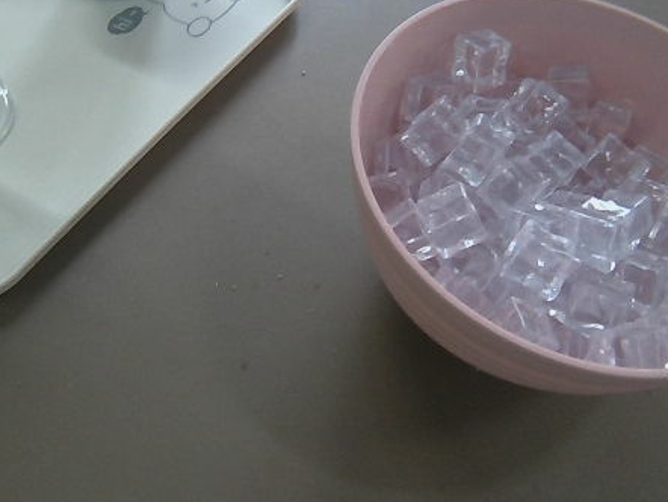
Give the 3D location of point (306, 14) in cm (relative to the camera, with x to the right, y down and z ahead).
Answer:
(-1.7, -14.5, 42.8)

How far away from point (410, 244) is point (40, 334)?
175 millimetres

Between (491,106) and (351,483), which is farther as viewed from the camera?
(491,106)

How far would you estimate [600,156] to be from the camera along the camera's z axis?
356mm

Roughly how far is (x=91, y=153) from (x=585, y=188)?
0.253m

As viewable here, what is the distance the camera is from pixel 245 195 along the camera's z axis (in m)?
0.369

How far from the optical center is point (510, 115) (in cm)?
35.3

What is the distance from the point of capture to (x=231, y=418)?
0.322m

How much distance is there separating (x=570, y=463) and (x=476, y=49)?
0.205m

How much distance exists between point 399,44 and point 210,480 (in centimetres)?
21.1

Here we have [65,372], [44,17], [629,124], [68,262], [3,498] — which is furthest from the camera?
[44,17]

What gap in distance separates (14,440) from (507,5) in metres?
0.302

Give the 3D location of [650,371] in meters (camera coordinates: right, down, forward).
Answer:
(0.110, 0.042, 0.250)

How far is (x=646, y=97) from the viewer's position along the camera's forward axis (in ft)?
1.171

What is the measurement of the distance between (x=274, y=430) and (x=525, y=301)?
126 millimetres

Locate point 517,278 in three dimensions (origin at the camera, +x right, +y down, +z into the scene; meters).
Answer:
(0.080, 0.012, 0.308)

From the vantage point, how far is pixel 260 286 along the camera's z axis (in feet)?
1.150

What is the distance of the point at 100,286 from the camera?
337 mm

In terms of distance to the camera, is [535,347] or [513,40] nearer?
[535,347]

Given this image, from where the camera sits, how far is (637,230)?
0.328 meters

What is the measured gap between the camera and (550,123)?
359mm

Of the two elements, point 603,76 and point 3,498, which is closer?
point 3,498

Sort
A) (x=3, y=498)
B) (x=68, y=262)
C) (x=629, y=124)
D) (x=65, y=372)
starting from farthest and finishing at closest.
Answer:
1. (x=629, y=124)
2. (x=68, y=262)
3. (x=65, y=372)
4. (x=3, y=498)
